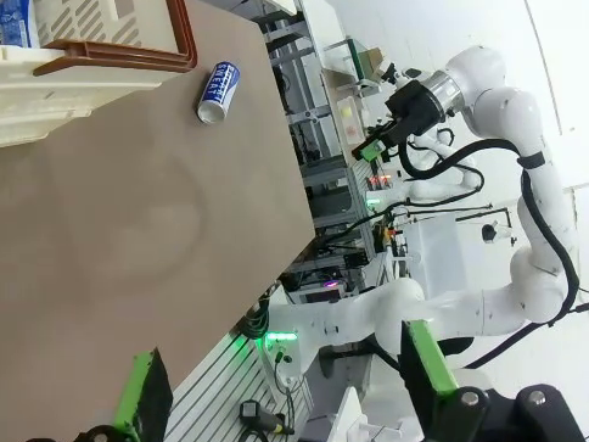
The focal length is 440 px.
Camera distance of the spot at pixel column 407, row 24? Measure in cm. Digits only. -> 391.8
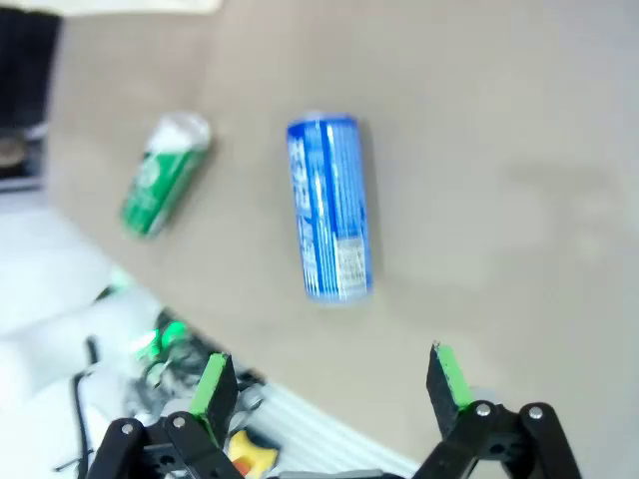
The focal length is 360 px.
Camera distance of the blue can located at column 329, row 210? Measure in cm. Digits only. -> 23.7
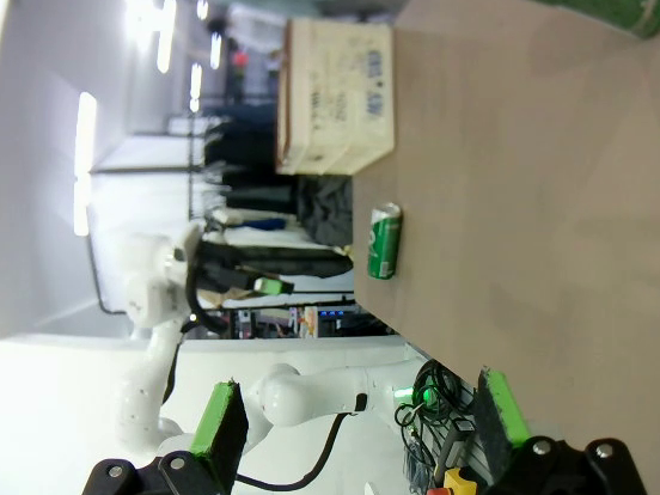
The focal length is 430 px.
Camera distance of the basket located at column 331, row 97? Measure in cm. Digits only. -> 76.7
